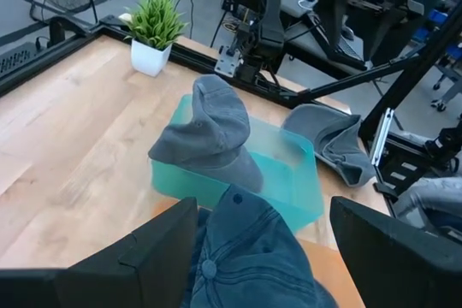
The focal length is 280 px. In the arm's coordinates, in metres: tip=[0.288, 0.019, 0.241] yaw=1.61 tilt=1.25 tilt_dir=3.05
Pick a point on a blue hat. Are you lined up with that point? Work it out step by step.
Blue hat: pixel (251, 266)
Going straight down, the gripper lands: below the picture
Offset right in the picture ≈ 0.057 m
Offset up in the picture ≈ 0.058 m
Picture right, in the arm's axes = (cos(yaw), sin(yaw)) = (cos(1.61), sin(1.61)) = (-0.039, 0.999)
Picture up, in the arm's axes = (-sin(yaw), cos(yaw)) = (-0.999, -0.039)
Move = offset right · picture right + offset up · picture up = 0.057 · (-0.039, 0.999) + 0.058 · (-0.999, -0.039) = (-0.060, 0.055) m
Goal = tip + move = (0.288, 0.019) + (-0.060, 0.055) = (0.228, 0.074) m
Distance to move = √((-0.060)² + 0.055²) = 0.081 m
Lined up (within 0.02 m)? 0.081 ≥ 0.02, so no
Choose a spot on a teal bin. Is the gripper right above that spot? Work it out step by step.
Teal bin: pixel (279, 149)
Going straight down, the gripper lands: below the picture
Offset right in the picture ≈ 0.160 m
Offset up in the picture ≈ 0.357 m
Picture right, in the arm's axes = (cos(yaw), sin(yaw)) = (cos(1.61), sin(1.61)) = (-0.039, 0.999)
Picture up, in the arm's axes = (-sin(yaw), cos(yaw)) = (-0.999, -0.039)
Move = offset right · picture right + offset up · picture up = 0.160 · (-0.039, 0.999) + 0.357 · (-0.999, -0.039) = (-0.363, 0.146) m
Goal = tip + move = (0.288, 0.019) + (-0.363, 0.146) = (-0.075, 0.165) m
Distance to move = √((-0.363)² + 0.146²) = 0.391 m
Lined up (within 0.02 m)? 0.391 ≥ 0.02, so no
